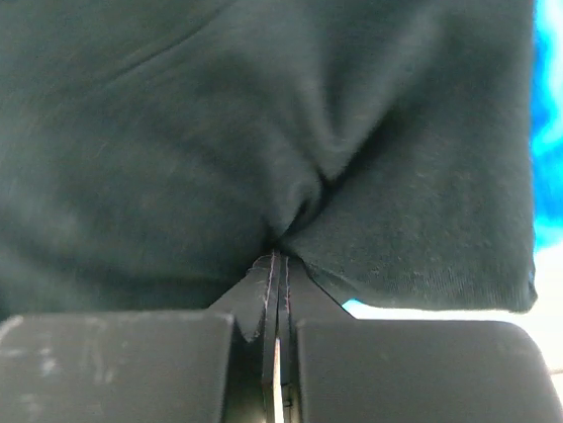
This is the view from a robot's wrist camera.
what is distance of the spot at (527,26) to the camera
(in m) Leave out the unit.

0.12

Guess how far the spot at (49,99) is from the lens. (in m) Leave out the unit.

0.12

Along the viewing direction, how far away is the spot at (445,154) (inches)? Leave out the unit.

5

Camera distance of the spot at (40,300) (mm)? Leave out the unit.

136

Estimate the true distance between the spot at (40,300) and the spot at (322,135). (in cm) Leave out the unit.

11

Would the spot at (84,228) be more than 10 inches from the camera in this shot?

no

